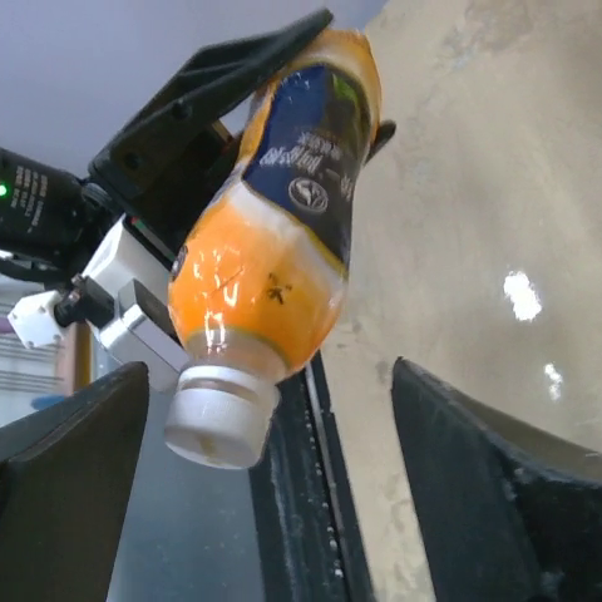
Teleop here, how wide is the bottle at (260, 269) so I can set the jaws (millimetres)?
Approximately 58 millimetres.
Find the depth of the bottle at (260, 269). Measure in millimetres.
I'd say 166 millimetres.
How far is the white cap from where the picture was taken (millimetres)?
152 millimetres from the camera.
